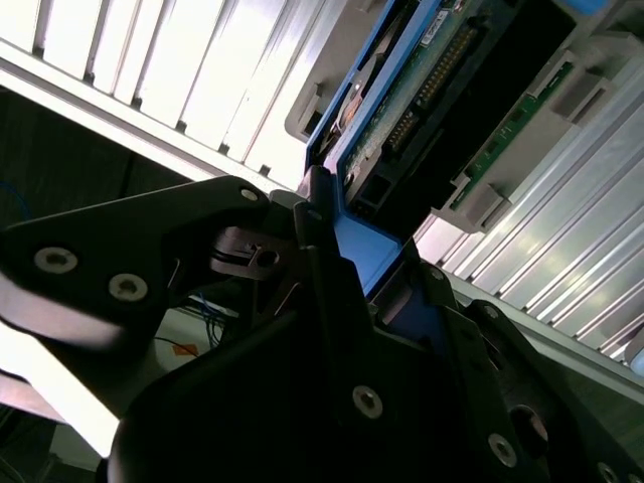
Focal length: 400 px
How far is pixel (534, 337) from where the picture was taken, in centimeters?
45.9 centimetres
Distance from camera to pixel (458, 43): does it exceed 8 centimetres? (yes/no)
Yes
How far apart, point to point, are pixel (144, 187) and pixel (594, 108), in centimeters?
122.0 centimetres
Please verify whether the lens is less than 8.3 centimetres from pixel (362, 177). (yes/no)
No
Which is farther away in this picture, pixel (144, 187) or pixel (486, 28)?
Pixel (144, 187)
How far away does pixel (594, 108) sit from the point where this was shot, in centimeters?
29.6 centimetres
